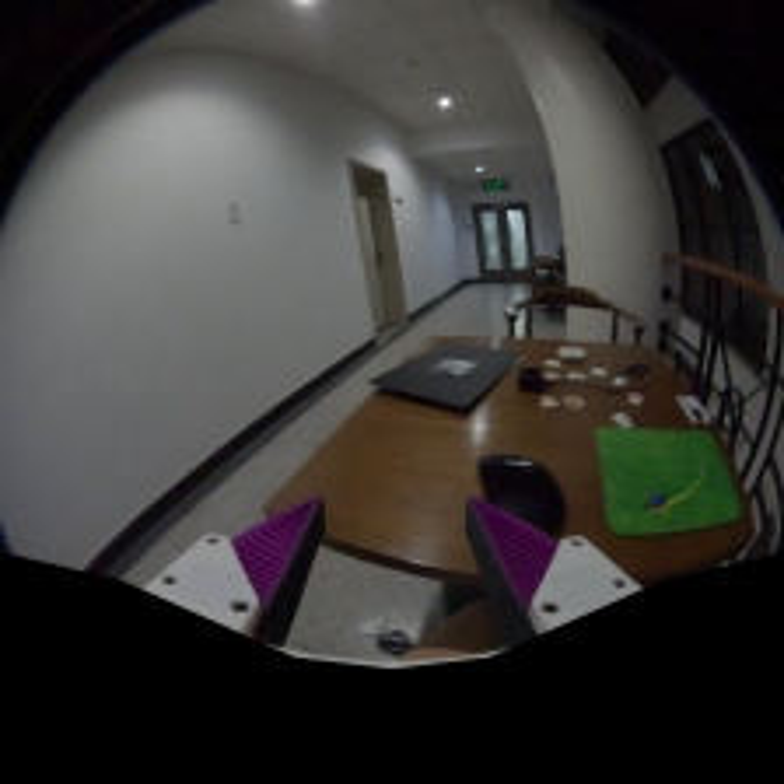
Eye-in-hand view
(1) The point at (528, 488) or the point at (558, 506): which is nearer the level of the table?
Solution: Of the point at (528, 488) and the point at (558, 506), the point at (558, 506) is lower.
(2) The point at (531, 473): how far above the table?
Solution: Relative to the table, the height of the point at (531, 473) is 2.5in.
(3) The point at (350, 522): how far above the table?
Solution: Relative to the table, the height of the point at (350, 522) is 0.0in.
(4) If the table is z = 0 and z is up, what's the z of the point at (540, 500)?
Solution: Measured up from the table, the point at (540, 500) is at 1.2in.
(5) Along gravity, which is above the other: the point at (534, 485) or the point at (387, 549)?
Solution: Of the point at (534, 485) and the point at (387, 549), the point at (534, 485) is higher.
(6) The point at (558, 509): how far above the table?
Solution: Relative to the table, the height of the point at (558, 509) is 0.8in.
